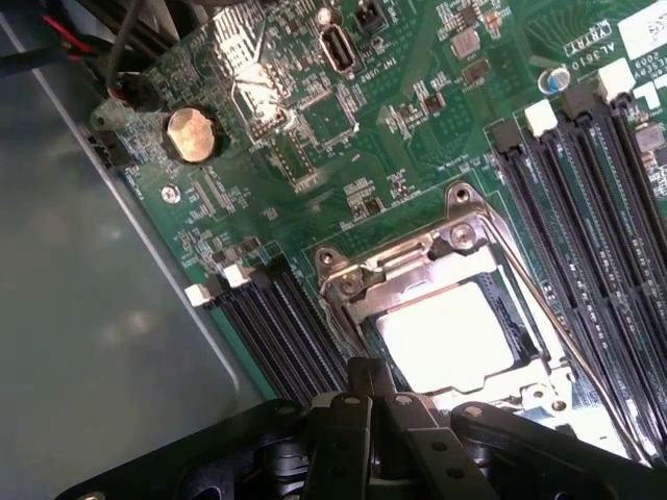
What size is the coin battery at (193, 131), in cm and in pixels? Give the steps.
Actual span ≈ 2.1 cm
Edge pixels: (179, 108), (209, 157)
Span in pixels = √((209 − 179)² + (157 − 108)²) = 57 px
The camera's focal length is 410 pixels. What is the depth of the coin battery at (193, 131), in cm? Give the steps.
Distance from the camera = focal length × actual span / span in pixels = 410 × 2.1 / 57 = 15.1 cm
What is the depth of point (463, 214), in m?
0.14
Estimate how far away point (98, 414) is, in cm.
12.6
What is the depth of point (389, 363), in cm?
17.2
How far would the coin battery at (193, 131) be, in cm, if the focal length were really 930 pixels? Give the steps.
Distance from the camera = focal length × actual span / span in pixels = 930 × 2.1 / 57 = 34.3 cm
